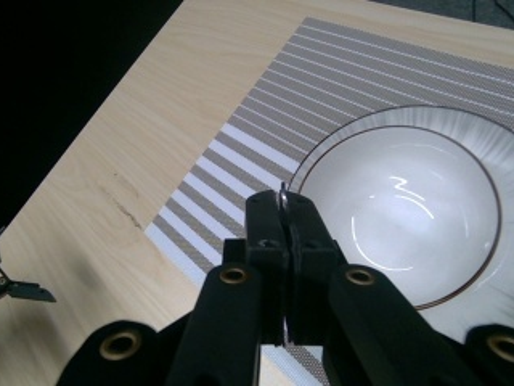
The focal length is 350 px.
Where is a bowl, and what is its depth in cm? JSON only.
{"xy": [415, 209], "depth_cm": 24.8}
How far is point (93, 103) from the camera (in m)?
0.577
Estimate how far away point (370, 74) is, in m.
0.332
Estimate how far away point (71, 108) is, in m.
0.558
